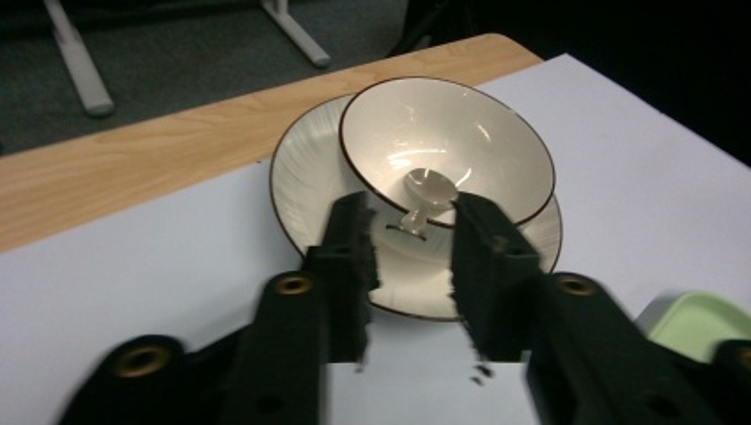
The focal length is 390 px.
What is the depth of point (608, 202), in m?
0.307
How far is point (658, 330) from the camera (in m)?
0.222
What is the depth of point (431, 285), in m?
0.216
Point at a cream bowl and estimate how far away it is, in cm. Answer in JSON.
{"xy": [420, 123], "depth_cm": 23.8}
